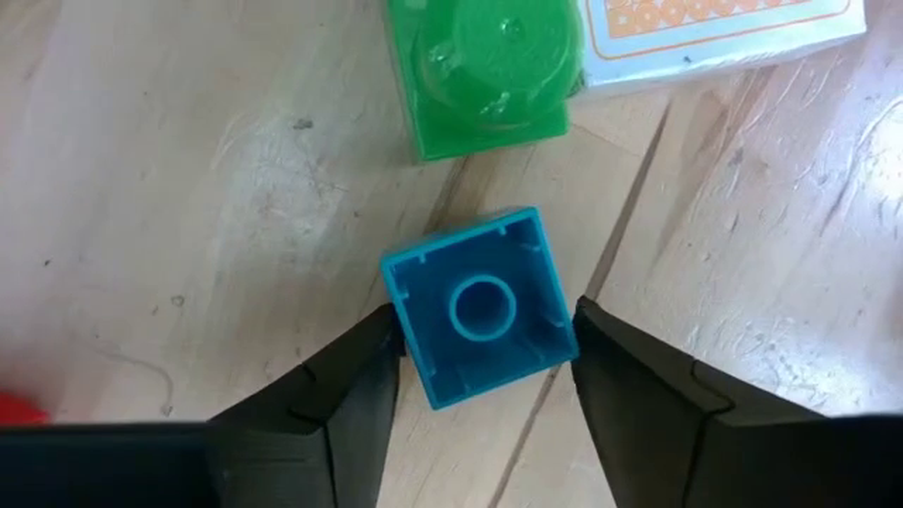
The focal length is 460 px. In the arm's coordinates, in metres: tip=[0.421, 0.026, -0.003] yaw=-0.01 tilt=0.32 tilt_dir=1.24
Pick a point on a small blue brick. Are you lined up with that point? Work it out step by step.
Small blue brick: pixel (480, 306)
Going straight down, the gripper lands at: (493, 326)
Gap right in the picture ≈ -0.005 m
Gap up in the picture ≈ 0.006 m
Picture right, in the arm's axes = (cos(yaw), sin(yaw)) = (cos(-0.01), sin(-0.01)) = (1.000, -0.010)
Picture up, in the arm's axes = (-sin(yaw), cos(yaw)) = (0.010, 1.000)
Move = gap right × picture right + gap up × picture up = -0.005 × (1.000, -0.010) + 0.006 × (0.010, 1.000) = (-0.005, 0.006) m
Goal = tip + move = (0.421, 0.026) + (-0.005, 0.006) = (0.416, 0.032) m
Length of the move = √((-0.005)² + 0.006²) = 0.008 m
Lined up (within 0.02 m)? 0.008 < 0.02, so yes
